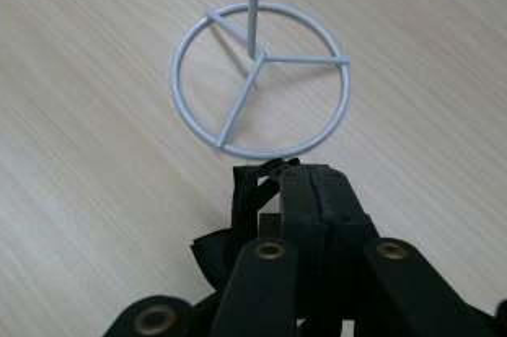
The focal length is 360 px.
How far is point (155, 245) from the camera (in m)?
0.231
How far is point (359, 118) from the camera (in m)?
0.276
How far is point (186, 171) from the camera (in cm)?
24.8
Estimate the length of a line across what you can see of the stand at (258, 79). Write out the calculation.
True span: about 13.6 cm
Edge pixels: (200, 21), (320, 141)
Apparent span = sqrt((320 - 200)^2 + (141 - 21)^2) = 170 px
